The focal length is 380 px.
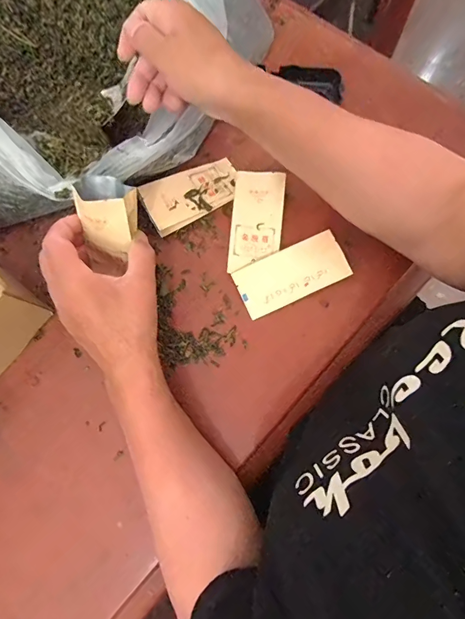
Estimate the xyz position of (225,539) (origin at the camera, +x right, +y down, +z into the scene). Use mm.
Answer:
(-5, 181, 299)

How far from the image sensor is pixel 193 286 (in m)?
0.392

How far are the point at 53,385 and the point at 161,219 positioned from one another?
19.8 cm

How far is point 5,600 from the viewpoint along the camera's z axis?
1.103ft

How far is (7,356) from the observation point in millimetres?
455

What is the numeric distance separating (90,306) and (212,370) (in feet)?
0.447

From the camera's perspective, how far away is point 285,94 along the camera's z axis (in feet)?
0.991

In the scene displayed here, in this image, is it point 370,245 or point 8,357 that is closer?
point 370,245

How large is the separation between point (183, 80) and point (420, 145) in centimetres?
19.8

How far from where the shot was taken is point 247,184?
15.66 inches

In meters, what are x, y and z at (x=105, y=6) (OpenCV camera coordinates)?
(-0.136, -0.325, 0.407)

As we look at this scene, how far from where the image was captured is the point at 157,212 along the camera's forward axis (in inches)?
15.40

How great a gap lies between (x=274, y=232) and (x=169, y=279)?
0.119 metres

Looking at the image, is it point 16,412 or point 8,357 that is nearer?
point 16,412

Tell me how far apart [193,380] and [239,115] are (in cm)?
24.2

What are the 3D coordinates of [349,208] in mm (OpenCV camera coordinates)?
(110, -94, 354)

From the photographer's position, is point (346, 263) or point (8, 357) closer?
point (346, 263)

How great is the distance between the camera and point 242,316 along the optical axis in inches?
15.11

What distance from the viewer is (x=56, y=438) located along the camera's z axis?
36.6cm

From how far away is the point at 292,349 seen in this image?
38.1cm

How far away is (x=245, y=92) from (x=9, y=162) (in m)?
0.205
